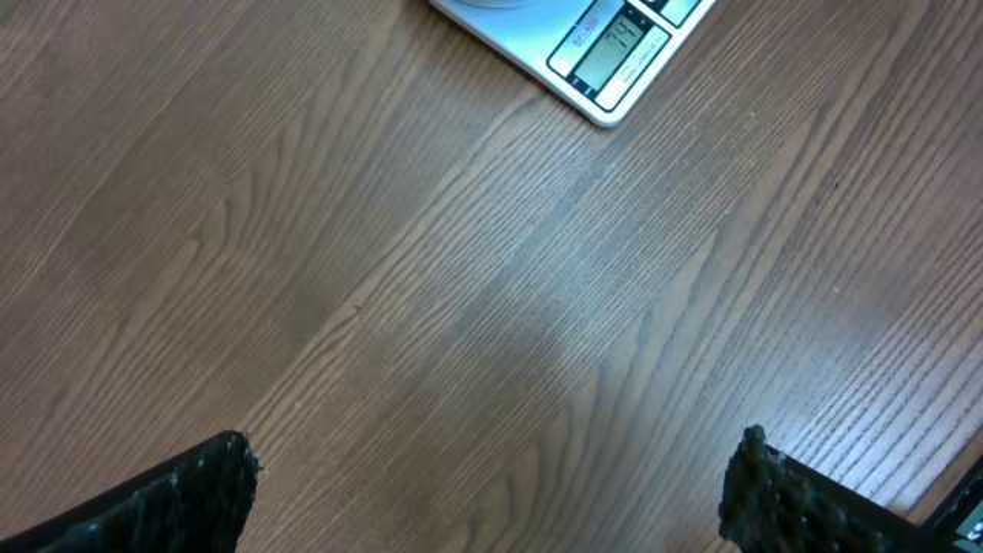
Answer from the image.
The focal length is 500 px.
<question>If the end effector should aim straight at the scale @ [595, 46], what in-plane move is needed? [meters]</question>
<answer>You'd go 0.066 metres right and 0.065 metres up.</answer>
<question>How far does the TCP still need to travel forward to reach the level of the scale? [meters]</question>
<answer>About 0.292 metres.</answer>
